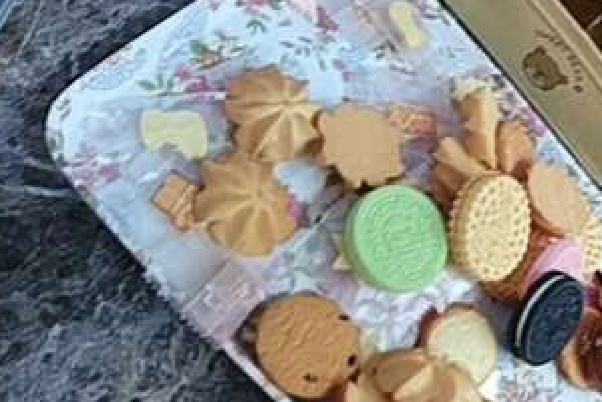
**Would the right arm have the shorter reach to the round tan cookie seen at x=491, y=205, if arms stood at the photo's left and right edges?**
Yes

**Suppose a sheet of paper hides the photo's left half. Would most of the round tan cookie seen at x=491, y=205 be hidden?**
No

